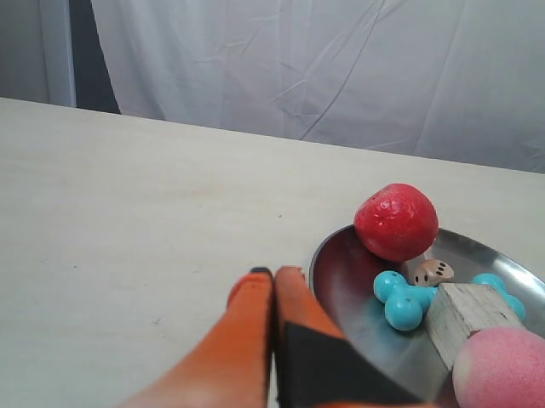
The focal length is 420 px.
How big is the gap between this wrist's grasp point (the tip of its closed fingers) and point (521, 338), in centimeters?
24.8

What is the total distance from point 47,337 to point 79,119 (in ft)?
1.317

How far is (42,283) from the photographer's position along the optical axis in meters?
0.353

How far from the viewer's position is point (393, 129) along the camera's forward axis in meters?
0.844

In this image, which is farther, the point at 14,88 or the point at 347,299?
the point at 14,88

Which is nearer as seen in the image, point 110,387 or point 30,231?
point 110,387

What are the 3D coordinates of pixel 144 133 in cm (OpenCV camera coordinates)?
(-18.9, -7.7, 62.7)

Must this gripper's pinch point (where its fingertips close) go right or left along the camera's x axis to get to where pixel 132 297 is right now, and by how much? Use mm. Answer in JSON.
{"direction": "left", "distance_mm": 118}

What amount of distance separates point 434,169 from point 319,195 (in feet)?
0.824

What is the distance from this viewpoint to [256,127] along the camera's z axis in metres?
0.835

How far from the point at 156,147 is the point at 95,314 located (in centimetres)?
30.5

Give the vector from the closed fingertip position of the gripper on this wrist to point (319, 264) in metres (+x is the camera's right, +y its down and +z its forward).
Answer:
(0.046, 0.045, 0.287)

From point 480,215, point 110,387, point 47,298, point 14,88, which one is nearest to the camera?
point 110,387

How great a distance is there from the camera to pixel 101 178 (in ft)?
1.652

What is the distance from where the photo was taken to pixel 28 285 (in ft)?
1.143

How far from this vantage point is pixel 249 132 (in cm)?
83.9

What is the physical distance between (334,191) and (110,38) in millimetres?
497

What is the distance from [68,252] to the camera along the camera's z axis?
1.275 ft

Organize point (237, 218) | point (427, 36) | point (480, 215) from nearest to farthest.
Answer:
1. point (237, 218)
2. point (480, 215)
3. point (427, 36)

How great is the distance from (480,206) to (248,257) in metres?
0.376

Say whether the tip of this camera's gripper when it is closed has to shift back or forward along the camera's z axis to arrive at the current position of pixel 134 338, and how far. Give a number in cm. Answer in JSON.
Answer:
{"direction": "forward", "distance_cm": 20.2}

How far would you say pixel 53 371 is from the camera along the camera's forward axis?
0.289m

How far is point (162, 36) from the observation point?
76.1 centimetres

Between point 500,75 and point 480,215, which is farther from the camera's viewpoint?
point 500,75

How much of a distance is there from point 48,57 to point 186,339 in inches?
35.52

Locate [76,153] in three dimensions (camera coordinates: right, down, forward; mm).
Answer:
(-250, -41, 543)

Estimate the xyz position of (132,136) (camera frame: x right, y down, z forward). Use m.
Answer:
(-0.202, -0.071, 0.612)
